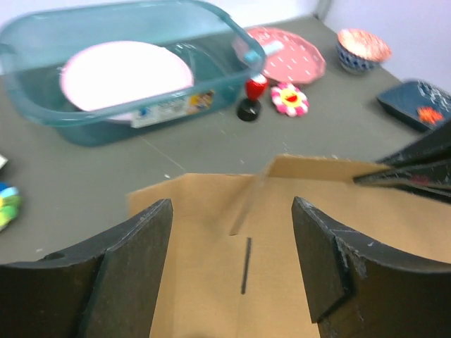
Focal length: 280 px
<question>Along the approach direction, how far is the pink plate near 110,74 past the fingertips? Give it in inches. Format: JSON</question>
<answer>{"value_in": 13.3}</answer>
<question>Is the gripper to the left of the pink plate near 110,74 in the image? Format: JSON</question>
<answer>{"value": false}</answer>
